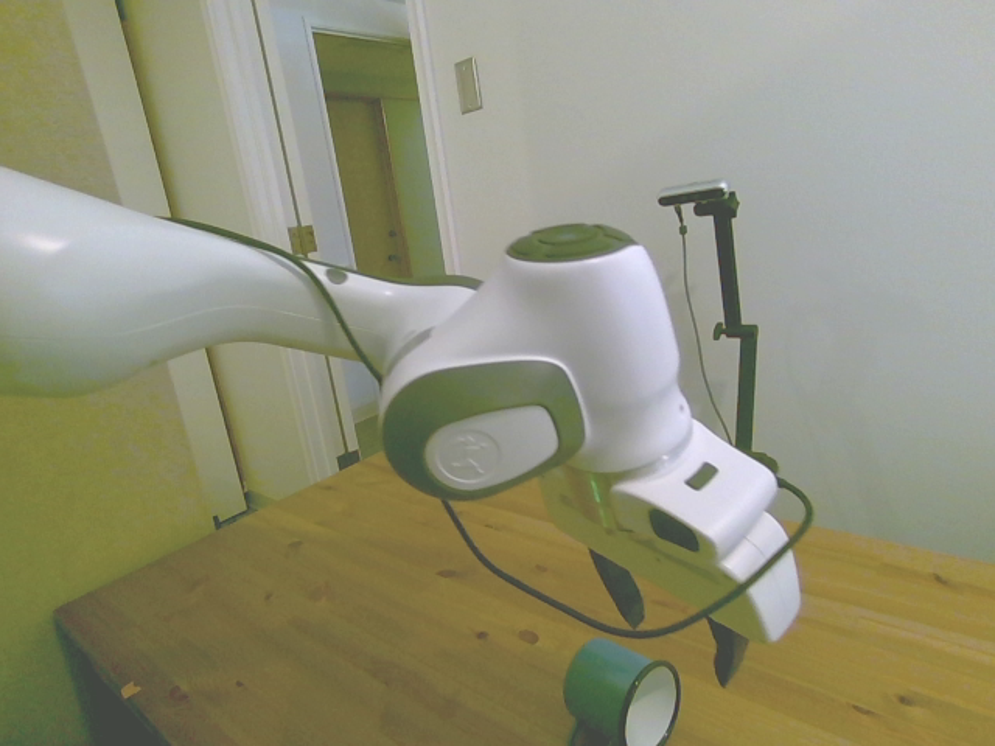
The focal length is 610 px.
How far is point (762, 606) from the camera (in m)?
0.335
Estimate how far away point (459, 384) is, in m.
0.305
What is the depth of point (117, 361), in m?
0.308
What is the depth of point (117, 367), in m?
0.312
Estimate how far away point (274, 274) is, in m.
0.381
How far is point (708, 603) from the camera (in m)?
0.380
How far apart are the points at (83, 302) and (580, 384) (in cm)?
23.9
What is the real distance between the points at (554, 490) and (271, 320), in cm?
23.6
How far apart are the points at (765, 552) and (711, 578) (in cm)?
4.2
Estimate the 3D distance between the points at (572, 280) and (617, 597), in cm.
30.5
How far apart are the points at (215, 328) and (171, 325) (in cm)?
3.9
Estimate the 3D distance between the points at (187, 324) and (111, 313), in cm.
5.7
